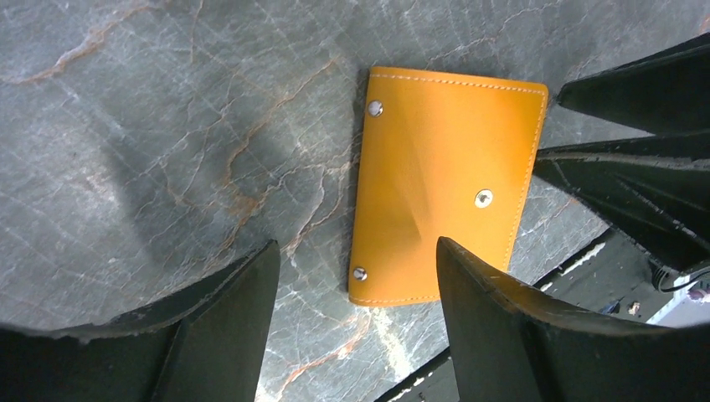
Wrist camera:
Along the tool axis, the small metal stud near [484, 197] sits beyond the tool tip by 2.5 cm.
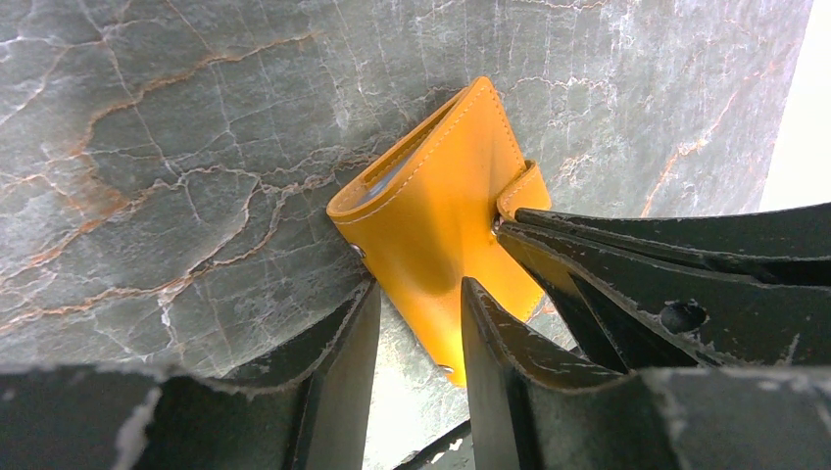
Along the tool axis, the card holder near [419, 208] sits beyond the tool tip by 1.0 cm.
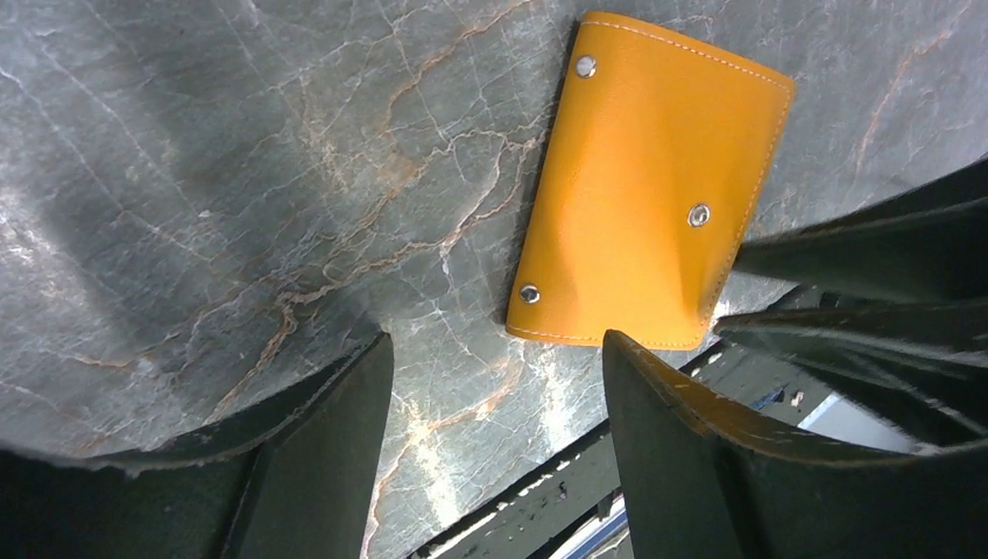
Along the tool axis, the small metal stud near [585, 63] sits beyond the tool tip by 6.6 cm.
